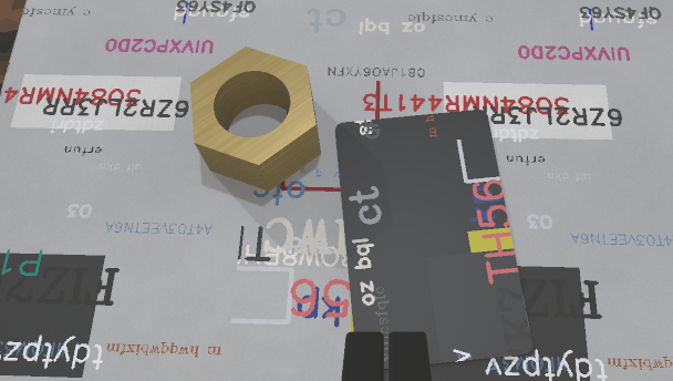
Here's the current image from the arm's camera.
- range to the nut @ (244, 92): 21.8 centimetres
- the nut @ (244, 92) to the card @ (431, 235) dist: 8.0 centimetres
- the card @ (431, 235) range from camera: 20.2 centimetres
